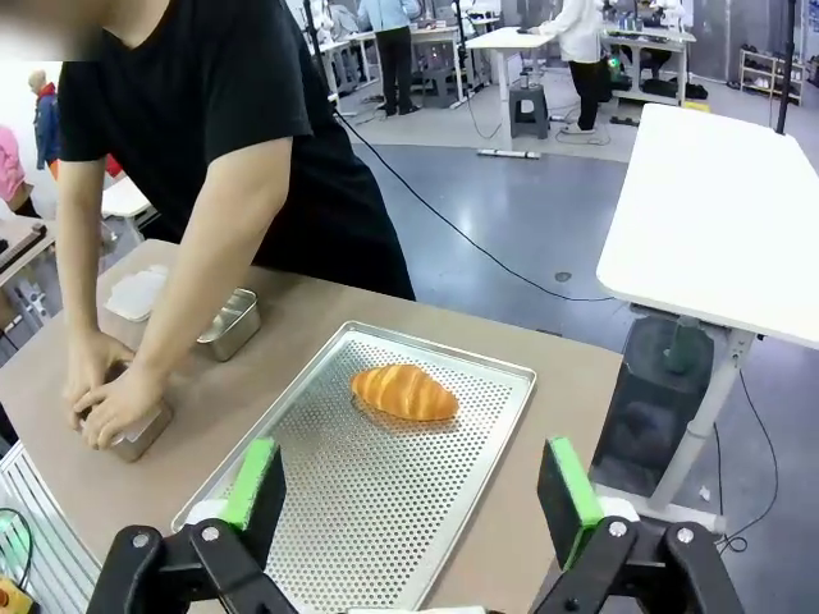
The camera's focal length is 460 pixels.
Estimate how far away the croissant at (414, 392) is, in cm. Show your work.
Real size ≈ 12.2 cm
Endpoints: (353, 392), (449, 392)
Size in the image = 449 - 353 = 96 px
Distance from the camera = focal length · real size / size in the image = 460 · 12.2 / 96 = 58.5 cm
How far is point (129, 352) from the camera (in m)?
0.65
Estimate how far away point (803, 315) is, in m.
0.56
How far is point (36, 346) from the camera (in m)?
0.84
